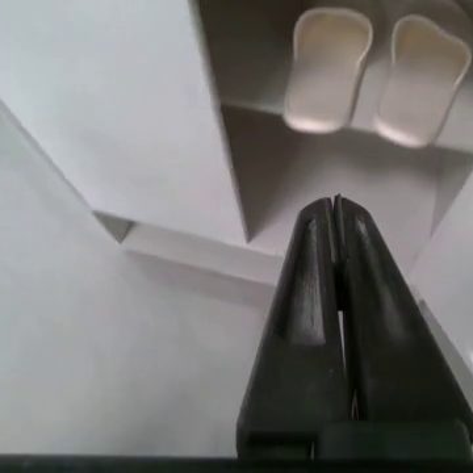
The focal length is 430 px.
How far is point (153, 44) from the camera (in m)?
0.38
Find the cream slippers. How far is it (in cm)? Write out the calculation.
Location: (329, 68)
Opposite edges: (292, 65), (361, 75)
Size in the image = √((361 − 292)² + (75 − 65)²) = 70 px
True size ≈ 8.4 cm
Depth = focal length × true size ÷ size in the image = 430 × 8.4 ÷ 70 = 51.6 cm
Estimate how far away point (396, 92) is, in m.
0.52
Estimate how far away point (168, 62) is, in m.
0.40
